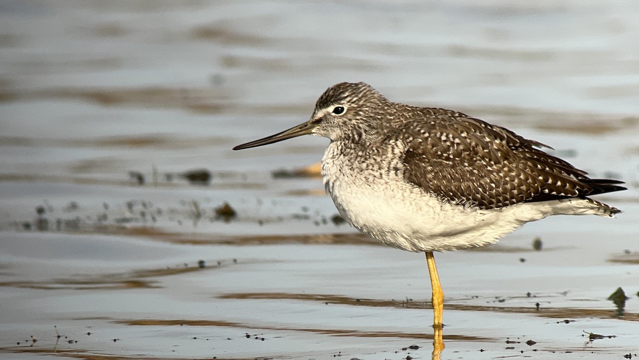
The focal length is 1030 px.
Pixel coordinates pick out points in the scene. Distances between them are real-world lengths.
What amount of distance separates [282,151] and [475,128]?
7733 millimetres

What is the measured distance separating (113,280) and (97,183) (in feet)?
13.5

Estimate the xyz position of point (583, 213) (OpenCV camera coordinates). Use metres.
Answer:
(2.38, 0.31, 9.33)

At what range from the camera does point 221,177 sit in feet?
48.8

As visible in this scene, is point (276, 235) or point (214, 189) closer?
point (276, 235)

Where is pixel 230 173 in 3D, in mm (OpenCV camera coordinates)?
(-1301, -98, 15156)

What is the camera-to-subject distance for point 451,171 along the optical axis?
8.84 meters

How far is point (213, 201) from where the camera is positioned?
13.5 m

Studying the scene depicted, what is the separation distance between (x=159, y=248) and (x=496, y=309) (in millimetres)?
4103

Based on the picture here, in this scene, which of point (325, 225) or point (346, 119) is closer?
point (346, 119)

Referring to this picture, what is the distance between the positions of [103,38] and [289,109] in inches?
341

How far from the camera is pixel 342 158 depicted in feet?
29.8

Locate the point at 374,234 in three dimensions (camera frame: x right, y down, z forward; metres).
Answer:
(0.47, 0.46, 8.80)

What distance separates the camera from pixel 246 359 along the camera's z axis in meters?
7.92

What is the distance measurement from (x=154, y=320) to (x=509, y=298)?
322cm

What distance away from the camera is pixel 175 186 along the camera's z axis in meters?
14.2

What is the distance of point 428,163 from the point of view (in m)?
8.78

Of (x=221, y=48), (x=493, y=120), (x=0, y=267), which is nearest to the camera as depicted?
(x=0, y=267)

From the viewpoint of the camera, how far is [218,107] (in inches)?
759

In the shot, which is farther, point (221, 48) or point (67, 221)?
point (221, 48)

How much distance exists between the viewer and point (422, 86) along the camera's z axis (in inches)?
808

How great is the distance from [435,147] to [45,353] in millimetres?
3626

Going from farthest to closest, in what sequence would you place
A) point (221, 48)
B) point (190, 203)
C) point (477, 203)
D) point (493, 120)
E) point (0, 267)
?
point (221, 48) > point (493, 120) > point (190, 203) > point (0, 267) > point (477, 203)
